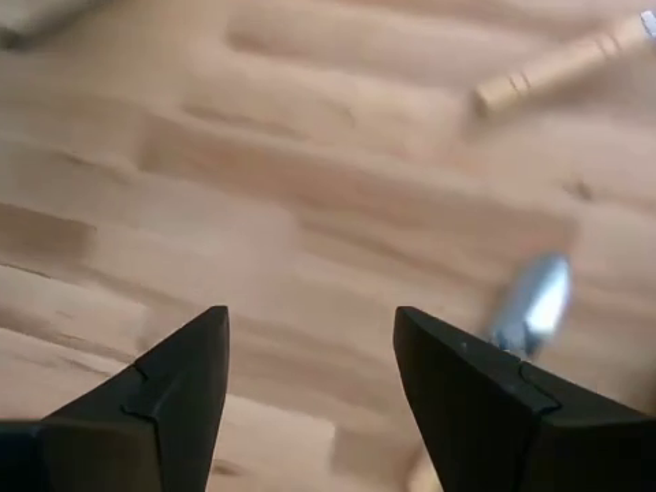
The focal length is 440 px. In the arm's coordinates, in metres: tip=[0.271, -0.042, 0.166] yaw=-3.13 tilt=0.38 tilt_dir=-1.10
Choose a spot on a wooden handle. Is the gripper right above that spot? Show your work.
Wooden handle: pixel (626, 38)
Going straight down, the gripper lands at: (343, 268)
Gap right in the picture: about 0.159 m
Gap up in the picture: about 0.134 m
Picture right, in the arm's axes = (cos(yaw), sin(yaw)) = (cos(-3.13), sin(-3.13)) = (-1.000, -0.012)
Picture up, in the arm's axes = (-sin(yaw), cos(yaw)) = (0.012, -1.000)
Move = gap right * picture right + gap up * picture up = 0.159 * (-1.000, -0.012) + 0.134 * (0.012, -1.000) = (-0.157, -0.136) m
Target = tip + move = (0.271, -0.042) + (-0.157, -0.136) = (0.114, -0.178) m
Length of the move = sqrt((-0.157)^2 + (-0.136)^2) = 0.208 m
Lined up (within 0.02 m)? 0.208 >= 0.02, so no
